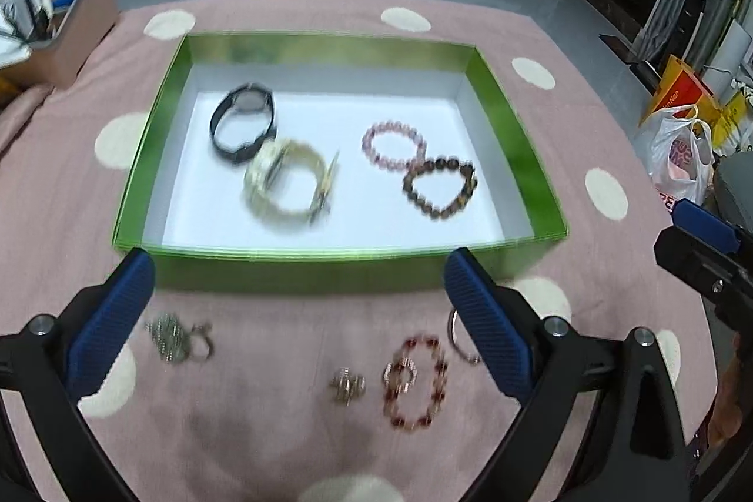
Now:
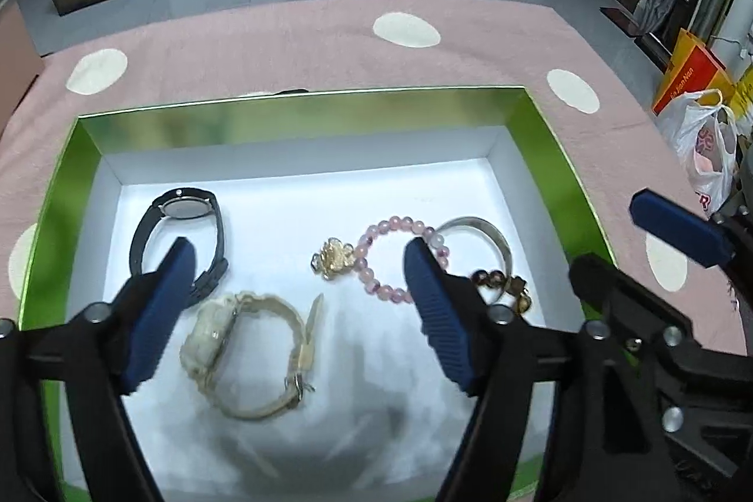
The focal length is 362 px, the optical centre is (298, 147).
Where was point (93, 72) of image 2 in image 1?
[167, 24]
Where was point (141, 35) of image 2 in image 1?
[206, 3]
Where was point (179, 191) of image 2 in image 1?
[250, 85]
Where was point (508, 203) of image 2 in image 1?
[467, 128]
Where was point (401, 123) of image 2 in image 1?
[392, 61]
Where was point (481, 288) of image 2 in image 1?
[443, 169]
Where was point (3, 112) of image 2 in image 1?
[89, 45]
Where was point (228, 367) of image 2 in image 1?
[271, 198]
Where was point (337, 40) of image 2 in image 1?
[353, 21]
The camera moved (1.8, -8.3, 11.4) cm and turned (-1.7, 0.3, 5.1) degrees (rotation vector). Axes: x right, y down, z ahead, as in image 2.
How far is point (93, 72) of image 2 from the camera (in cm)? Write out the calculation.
Match in image 1: (167, 24)
Lens distortion: too large to triangulate
Estimated depth ~ 32.6 cm
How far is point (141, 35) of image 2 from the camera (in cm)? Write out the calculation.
Match in image 1: (206, 3)
Lens distortion: too large to triangulate
Estimated depth ~ 35.8 cm
